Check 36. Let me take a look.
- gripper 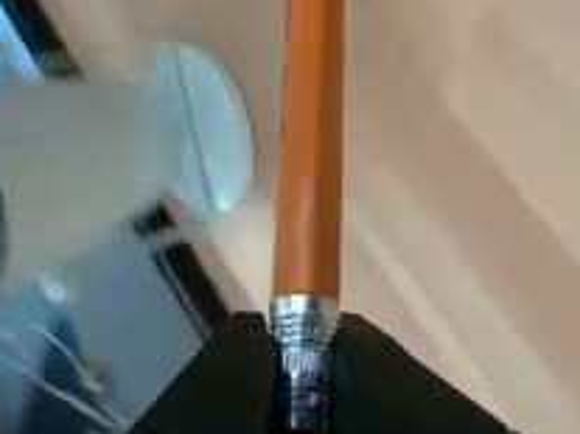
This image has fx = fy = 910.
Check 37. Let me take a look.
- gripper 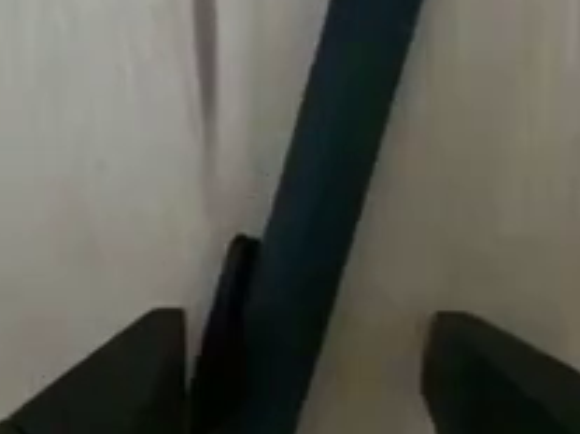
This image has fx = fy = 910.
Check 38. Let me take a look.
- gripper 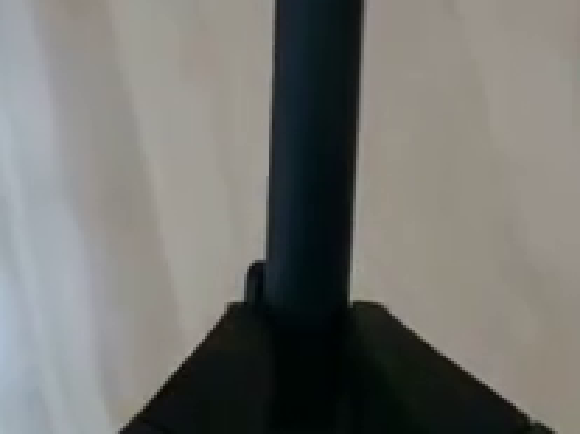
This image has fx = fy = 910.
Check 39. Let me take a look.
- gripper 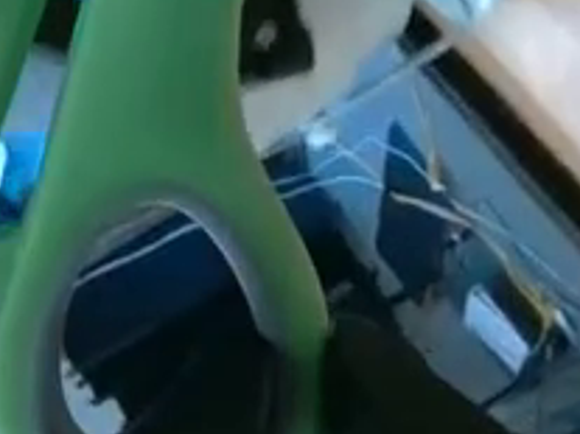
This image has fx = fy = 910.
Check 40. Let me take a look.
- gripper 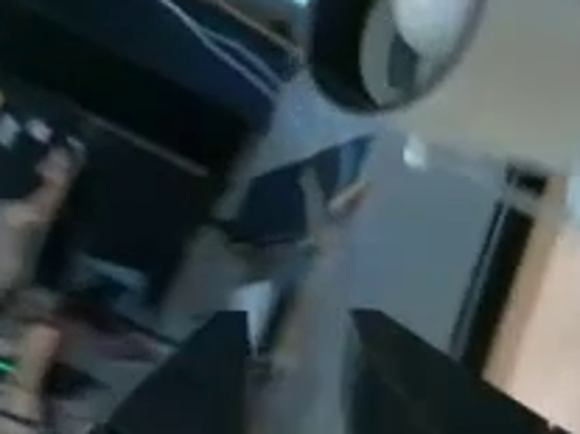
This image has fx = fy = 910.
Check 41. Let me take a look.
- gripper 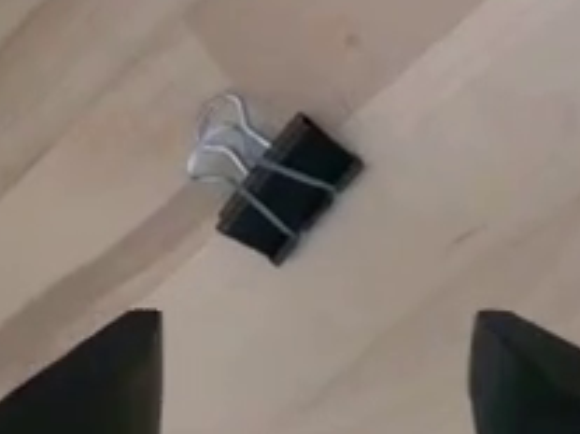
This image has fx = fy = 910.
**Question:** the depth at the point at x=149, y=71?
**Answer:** ~0.229 m

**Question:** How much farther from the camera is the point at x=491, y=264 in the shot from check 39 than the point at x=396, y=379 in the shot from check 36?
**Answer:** 3.310 m

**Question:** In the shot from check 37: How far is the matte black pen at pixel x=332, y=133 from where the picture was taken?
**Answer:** ~0.101 m

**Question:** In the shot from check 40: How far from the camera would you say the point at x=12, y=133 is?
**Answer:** ~3.243 m

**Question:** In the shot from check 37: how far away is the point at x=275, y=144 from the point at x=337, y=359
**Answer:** ~0.026 m

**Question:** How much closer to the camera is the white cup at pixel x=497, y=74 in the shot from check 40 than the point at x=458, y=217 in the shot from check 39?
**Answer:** 3.020 m

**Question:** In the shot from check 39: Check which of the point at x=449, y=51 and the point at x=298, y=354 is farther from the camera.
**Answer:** the point at x=449, y=51

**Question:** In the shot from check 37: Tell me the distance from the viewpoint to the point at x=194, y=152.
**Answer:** ~0.107 m

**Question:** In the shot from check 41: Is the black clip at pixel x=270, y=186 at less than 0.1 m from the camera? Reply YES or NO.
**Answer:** NO

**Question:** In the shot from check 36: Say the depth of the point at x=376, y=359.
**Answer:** ~0.089 m

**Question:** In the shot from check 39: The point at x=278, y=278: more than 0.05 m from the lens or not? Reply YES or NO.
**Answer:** YES

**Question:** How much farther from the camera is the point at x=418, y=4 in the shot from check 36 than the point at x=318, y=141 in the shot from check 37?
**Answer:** 0.272 m

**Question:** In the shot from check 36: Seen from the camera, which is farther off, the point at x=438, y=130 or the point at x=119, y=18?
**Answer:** the point at x=119, y=18

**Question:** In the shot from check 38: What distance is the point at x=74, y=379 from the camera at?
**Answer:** ~0.388 m

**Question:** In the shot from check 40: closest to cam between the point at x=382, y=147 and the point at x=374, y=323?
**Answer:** the point at x=374, y=323

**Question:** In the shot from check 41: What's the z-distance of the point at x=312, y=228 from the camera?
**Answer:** ~0.221 m

